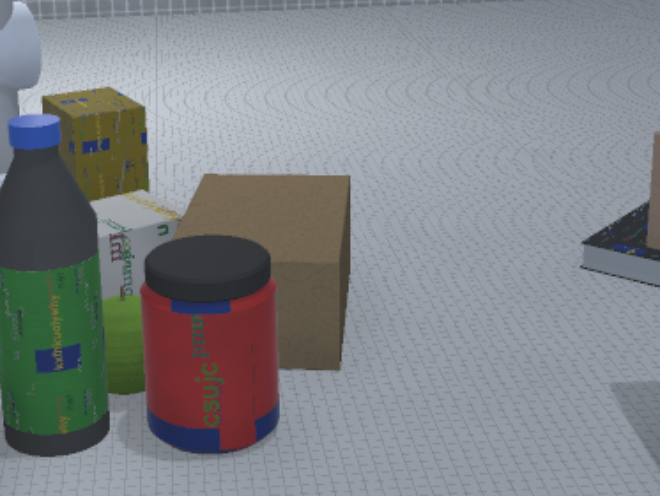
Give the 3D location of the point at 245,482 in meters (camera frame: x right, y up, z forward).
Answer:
(-0.049, -0.134, 0.733)

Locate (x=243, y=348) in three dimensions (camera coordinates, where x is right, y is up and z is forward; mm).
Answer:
(-51, -58, 738)

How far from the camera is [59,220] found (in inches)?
28.07

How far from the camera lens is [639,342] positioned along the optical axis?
2.980ft

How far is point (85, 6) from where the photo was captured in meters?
2.098

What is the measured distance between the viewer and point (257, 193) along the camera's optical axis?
0.969m

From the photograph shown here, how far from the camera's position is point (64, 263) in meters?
0.719

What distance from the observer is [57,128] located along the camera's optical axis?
2.343 feet

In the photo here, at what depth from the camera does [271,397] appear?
76.9cm

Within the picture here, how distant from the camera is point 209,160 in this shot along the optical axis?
1324mm
